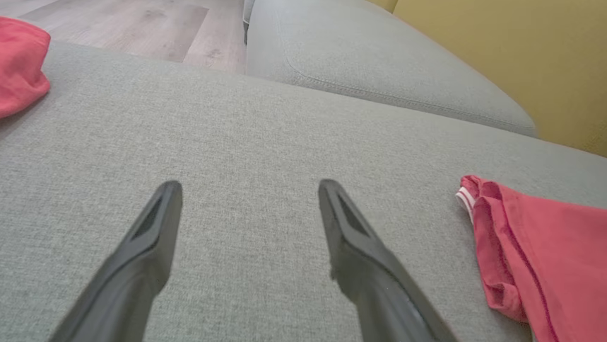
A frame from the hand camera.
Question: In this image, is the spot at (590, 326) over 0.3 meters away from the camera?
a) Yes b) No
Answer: b

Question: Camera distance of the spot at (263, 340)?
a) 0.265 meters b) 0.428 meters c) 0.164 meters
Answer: c

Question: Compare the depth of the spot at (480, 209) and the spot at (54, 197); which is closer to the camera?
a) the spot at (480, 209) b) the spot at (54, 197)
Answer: b

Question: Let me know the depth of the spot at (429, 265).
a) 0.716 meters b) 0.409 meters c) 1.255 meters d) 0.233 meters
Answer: d

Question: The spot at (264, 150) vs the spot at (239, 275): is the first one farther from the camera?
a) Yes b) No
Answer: a

